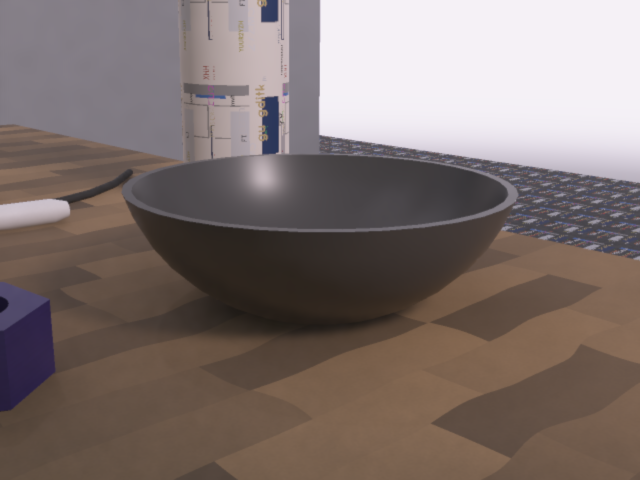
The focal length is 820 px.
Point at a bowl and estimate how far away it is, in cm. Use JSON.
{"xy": [319, 258], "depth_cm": 21.3}
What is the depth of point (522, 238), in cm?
35.4
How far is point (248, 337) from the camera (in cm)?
24.1
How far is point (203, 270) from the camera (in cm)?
22.9
